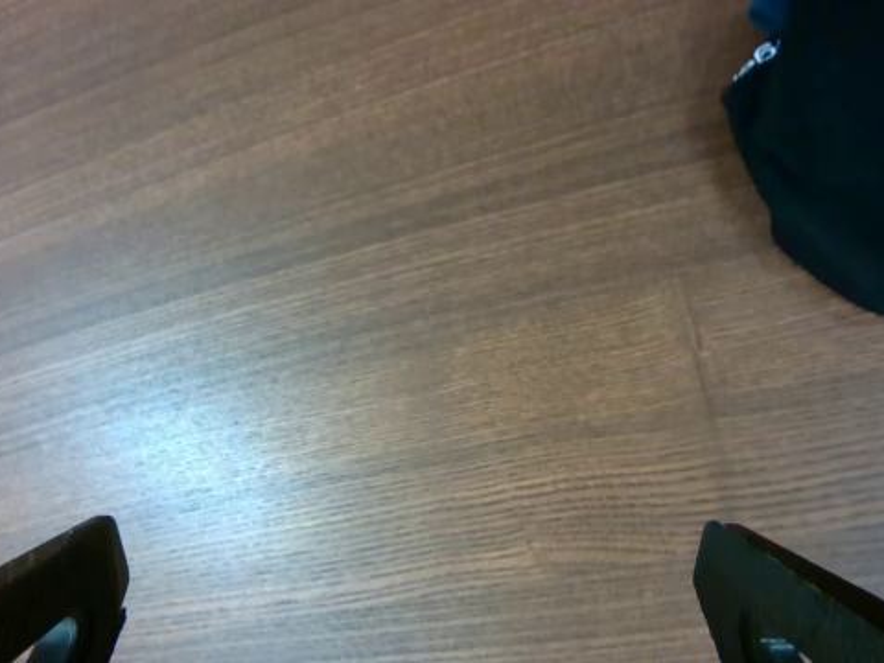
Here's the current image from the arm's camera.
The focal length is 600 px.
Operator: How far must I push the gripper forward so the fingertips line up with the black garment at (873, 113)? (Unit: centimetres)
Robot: About 14.2 cm
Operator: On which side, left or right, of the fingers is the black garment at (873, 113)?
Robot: Right
